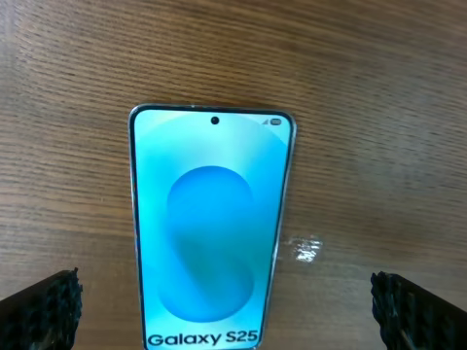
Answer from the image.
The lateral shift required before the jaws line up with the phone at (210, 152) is 0.009 meters left.
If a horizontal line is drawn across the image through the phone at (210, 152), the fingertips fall below it.
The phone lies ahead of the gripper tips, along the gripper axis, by 0.058 meters.
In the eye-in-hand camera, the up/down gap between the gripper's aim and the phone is 0.021 meters up.
